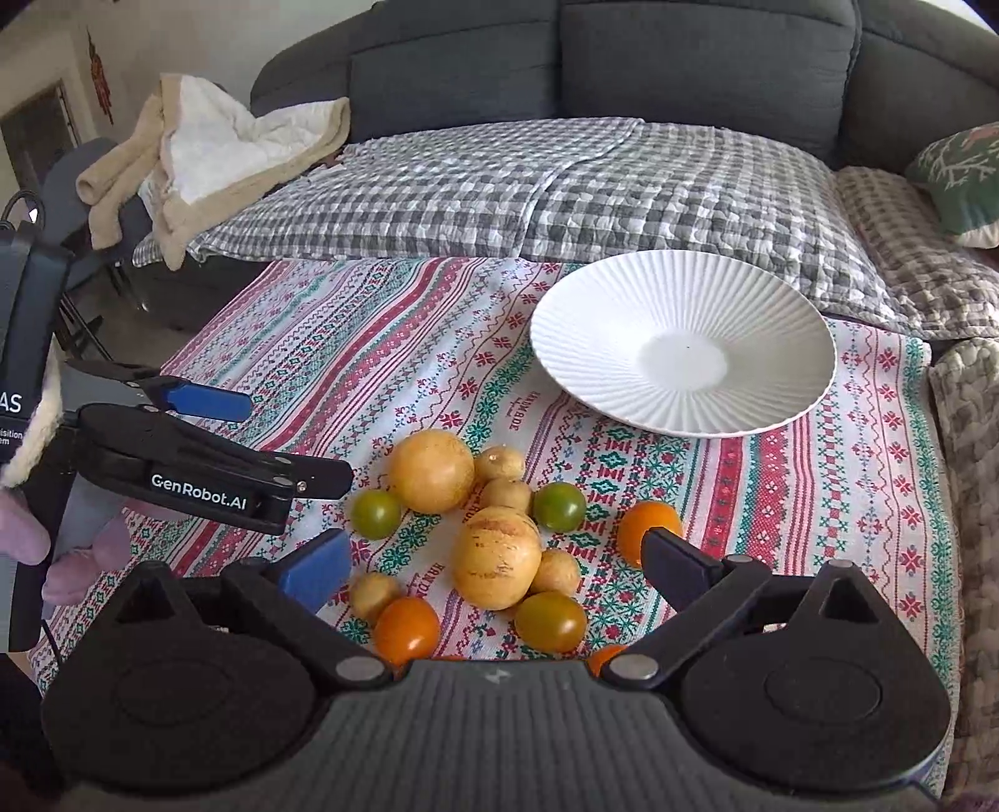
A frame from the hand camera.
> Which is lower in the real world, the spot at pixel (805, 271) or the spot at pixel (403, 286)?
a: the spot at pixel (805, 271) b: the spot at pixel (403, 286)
b: the spot at pixel (403, 286)
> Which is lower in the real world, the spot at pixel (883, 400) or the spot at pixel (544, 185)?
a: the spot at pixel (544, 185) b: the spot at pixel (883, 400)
b: the spot at pixel (883, 400)
